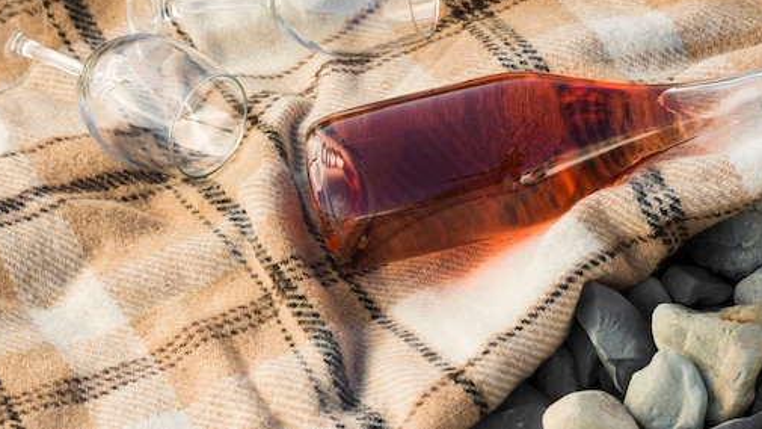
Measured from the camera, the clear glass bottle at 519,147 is 102.1 cm away.
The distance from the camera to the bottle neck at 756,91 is 103.0 cm.
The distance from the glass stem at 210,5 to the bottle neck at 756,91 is 35.7 cm.
